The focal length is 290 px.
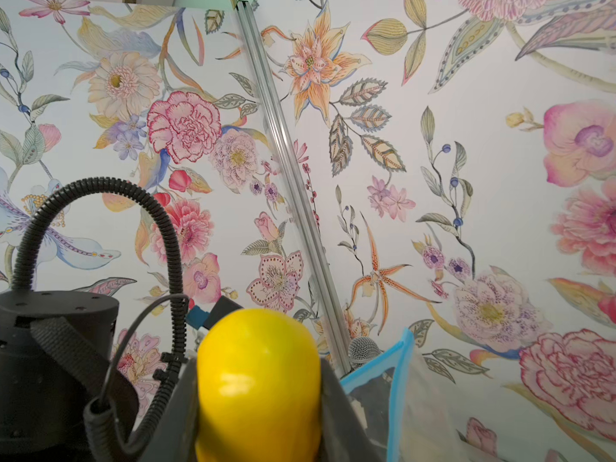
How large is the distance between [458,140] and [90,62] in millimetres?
661

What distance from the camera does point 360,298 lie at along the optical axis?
68.8 centimetres

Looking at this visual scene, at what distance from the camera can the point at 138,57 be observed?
54.9 centimetres

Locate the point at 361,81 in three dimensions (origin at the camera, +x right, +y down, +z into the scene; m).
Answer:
(0.093, -0.254, 0.528)

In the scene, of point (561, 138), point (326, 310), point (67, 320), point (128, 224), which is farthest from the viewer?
point (326, 310)

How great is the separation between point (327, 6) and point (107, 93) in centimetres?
45.2

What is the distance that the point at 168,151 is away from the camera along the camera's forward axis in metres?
0.569

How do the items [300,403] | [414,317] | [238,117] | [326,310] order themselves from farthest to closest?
[326,310] → [238,117] → [414,317] → [300,403]

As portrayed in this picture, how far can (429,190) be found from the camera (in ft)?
1.616

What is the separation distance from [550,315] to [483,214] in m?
0.139

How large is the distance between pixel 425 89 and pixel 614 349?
1.213 feet

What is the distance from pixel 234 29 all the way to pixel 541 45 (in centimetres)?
62.4

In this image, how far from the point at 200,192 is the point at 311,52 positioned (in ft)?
1.187

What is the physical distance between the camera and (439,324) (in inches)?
21.69

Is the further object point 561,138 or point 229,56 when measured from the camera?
point 229,56

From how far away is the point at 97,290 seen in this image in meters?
0.479

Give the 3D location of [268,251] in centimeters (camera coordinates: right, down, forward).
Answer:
(-9.9, 4.4, 68.8)

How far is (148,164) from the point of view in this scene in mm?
544

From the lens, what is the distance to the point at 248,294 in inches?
25.57

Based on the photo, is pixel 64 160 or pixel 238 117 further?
pixel 238 117

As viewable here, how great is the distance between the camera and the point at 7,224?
40.9 cm

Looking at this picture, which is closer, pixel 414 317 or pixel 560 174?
pixel 560 174

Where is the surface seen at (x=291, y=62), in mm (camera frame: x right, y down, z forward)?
(-40, -358, 643)
